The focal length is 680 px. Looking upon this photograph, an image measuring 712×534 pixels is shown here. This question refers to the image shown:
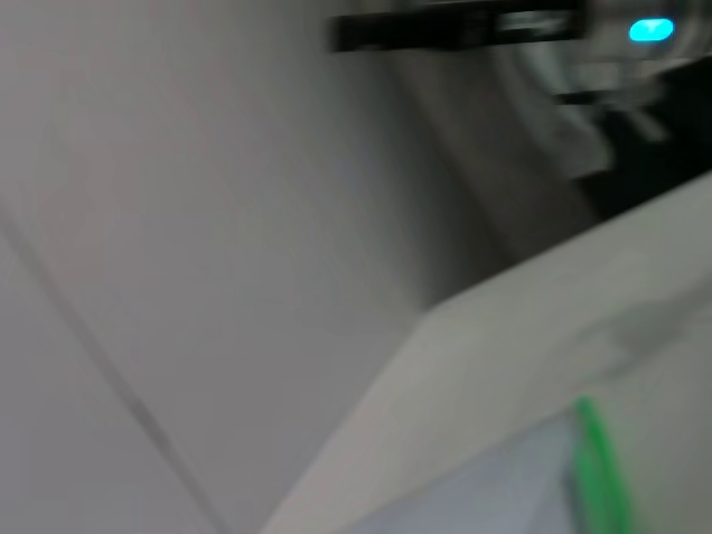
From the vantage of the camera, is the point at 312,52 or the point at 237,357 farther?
the point at 312,52

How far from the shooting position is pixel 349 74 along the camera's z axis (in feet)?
3.596

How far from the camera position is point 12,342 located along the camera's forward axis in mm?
543

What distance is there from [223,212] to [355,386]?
263 mm

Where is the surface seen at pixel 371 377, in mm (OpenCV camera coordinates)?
(19, 140, 859)

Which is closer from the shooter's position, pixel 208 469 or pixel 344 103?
pixel 208 469

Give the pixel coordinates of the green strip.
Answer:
(600,475)

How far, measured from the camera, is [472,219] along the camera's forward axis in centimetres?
125.9

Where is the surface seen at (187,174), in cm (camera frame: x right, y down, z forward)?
(-18.6, -10.3, 75.3)

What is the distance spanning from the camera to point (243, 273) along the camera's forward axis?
2.492 feet

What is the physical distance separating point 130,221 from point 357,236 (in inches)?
14.20

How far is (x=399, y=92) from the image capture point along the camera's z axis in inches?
47.75

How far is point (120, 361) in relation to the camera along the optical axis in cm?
60.8

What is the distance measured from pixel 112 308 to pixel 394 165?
0.598 m

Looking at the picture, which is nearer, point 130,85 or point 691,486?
point 691,486

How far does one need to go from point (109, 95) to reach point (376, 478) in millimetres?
468

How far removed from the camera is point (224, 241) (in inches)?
29.76

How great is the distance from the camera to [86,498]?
54.2 cm
